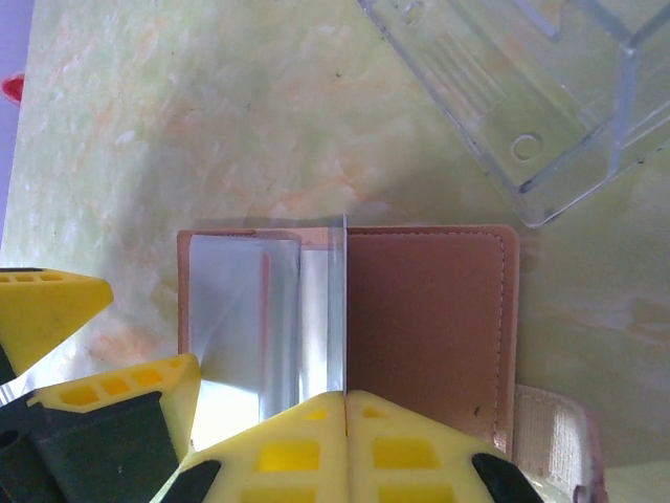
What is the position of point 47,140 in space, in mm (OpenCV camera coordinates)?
(-276, -106, 384)

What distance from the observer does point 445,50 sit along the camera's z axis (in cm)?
12.6

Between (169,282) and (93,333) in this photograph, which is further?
(93,333)

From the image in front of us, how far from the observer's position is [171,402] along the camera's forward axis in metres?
0.147

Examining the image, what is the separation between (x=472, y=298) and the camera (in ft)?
0.367

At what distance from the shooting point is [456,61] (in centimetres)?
12.3

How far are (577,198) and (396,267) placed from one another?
0.052 m

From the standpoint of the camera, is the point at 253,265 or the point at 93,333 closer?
the point at 253,265

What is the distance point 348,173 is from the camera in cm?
14.7

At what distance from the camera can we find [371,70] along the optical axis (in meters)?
0.144

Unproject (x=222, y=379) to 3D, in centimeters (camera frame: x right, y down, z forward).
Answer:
(-5.0, 5.5, 17.6)

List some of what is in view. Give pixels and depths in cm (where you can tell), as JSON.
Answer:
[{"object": "clear box", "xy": [544, 94]}, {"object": "holder", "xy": [429, 326], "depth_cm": 11.8}]

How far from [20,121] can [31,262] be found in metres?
0.180

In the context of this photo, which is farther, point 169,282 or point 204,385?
point 169,282

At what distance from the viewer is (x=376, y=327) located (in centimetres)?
12.8

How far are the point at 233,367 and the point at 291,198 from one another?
75mm

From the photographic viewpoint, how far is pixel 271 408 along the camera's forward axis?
0.159m

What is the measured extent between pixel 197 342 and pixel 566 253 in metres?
0.156
